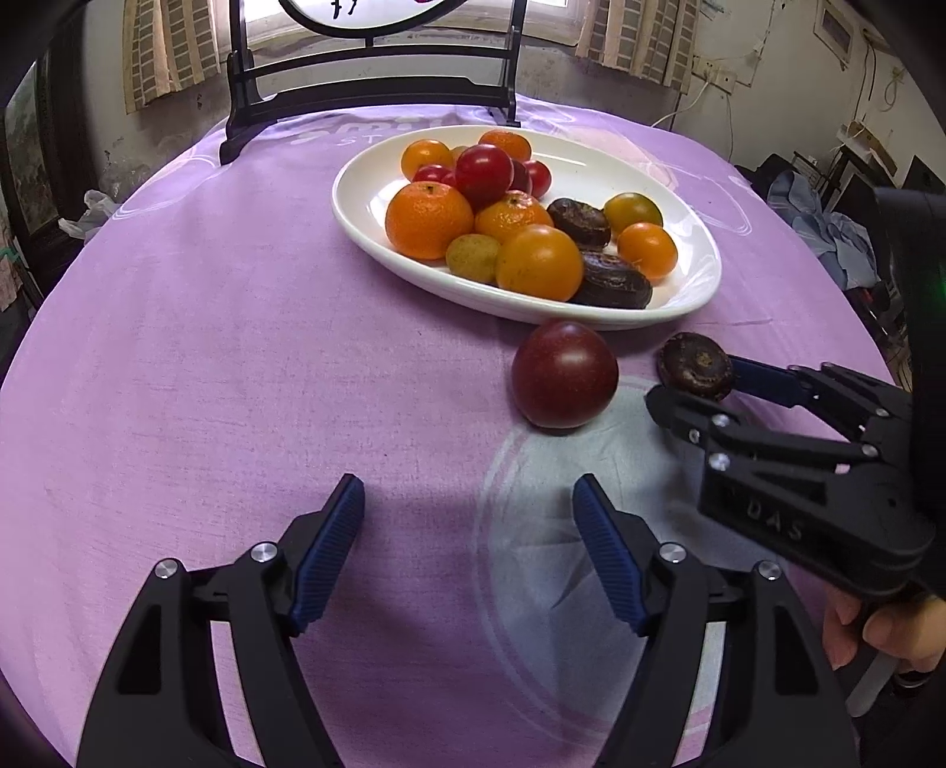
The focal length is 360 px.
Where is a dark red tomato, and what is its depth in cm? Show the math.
Pixel: (563, 369)
Opposite edges: (511, 374), (618, 374)
Apparent size = 618 - 511 = 107 px
Real size ~ 3.9 cm
Distance = focal length * real size / apparent size = 360 * 3.9 / 107 = 13.1 cm
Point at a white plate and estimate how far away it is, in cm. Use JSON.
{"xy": [586, 174], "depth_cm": 26.8}
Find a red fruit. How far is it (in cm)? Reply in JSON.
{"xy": [484, 172], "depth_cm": 15.7}
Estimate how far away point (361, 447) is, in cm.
13.3
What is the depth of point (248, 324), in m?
0.16
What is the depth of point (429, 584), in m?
0.11
